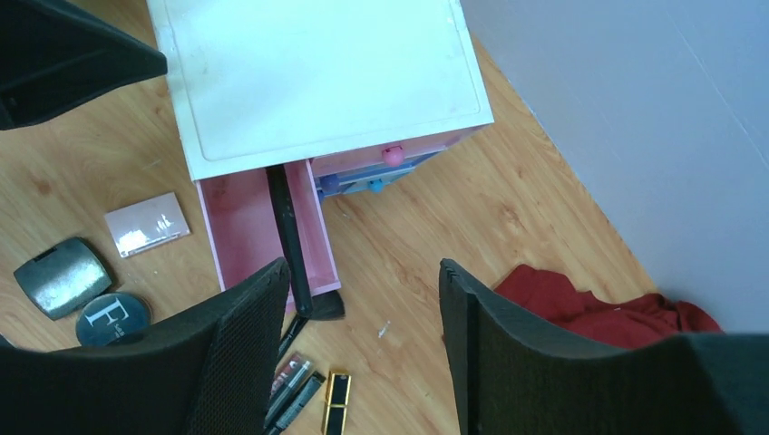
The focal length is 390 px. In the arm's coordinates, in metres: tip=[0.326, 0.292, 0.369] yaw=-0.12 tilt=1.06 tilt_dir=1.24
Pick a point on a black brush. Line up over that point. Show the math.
Black brush: pixel (326, 303)
Where the gripper would land: (308, 270)
Offset right in the image ≈ 0.055 m
Offset up in the image ≈ -0.037 m
Image right, in the arm's axes = (cos(yaw), sin(yaw)) = (cos(-0.12), sin(-0.12)) = (0.993, -0.120)
Image up, in the arm's axes = (-sin(yaw), cos(yaw)) = (0.120, 0.993)
Move = offset right * image right + offset up * image up = 0.055 * (0.993, -0.120) + (-0.037) * (0.120, 0.993) = (0.050, -0.043) m
Goal = tip + move = (0.326, 0.292) + (0.050, -0.043) = (0.376, 0.249) m
Length of the move = sqrt(0.050^2 + (-0.043)^2) = 0.066 m
Lined up already (within 0.02 m)? 0.066 >= 0.02, so no
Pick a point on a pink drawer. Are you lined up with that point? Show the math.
Pink drawer: pixel (233, 194)
Where the gripper would land: (308, 270)
Offset right in the image ≈ -0.055 m
Offset up in the image ≈ 0.061 m
Image right, in the arm's axes = (cos(yaw), sin(yaw)) = (cos(-0.12), sin(-0.12)) = (0.993, -0.120)
Image up, in the arm's axes = (-sin(yaw), cos(yaw)) = (0.120, 0.993)
Move = offset right * image right + offset up * image up = -0.055 * (0.993, -0.120) + 0.061 * (0.120, 0.993) = (-0.047, 0.067) m
Goal = tip + move = (0.326, 0.292) + (-0.047, 0.067) = (0.279, 0.359) m
Length of the move = sqrt((-0.047)^2 + 0.067^2) = 0.082 m
Lined up (within 0.02 m)? 0.082 >= 0.02, so no
